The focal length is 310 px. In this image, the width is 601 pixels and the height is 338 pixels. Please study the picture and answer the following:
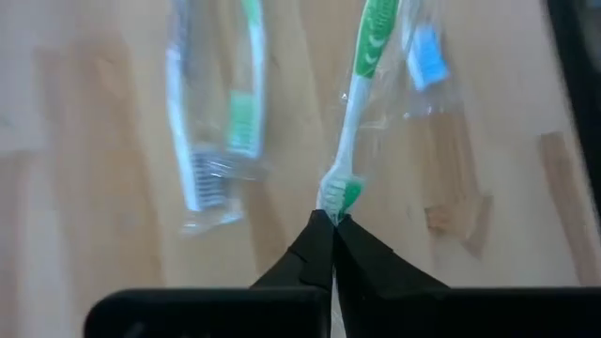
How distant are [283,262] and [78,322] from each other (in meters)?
0.16

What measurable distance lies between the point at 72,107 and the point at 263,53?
118 millimetres

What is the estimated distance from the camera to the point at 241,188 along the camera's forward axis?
7.23 inches

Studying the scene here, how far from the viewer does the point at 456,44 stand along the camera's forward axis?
219mm

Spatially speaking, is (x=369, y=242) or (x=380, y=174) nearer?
(x=369, y=242)

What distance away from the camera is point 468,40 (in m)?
0.22

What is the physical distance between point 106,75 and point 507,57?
0.903ft

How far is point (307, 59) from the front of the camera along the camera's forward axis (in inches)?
7.91

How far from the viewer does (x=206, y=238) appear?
177mm

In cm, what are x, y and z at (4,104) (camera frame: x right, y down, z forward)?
(-16.9, -3.8, 17.1)

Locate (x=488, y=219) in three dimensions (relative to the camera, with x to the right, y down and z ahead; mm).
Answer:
(127, 32, 206)

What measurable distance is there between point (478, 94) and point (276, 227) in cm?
17.1

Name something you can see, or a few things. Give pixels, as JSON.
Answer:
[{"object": "plastic-wrapped green toothbrush", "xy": [362, 84]}]

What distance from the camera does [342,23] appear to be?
0.680ft

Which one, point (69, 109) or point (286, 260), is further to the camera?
point (69, 109)

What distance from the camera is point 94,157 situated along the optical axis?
0.569 ft

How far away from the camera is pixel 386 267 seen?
6.6cm
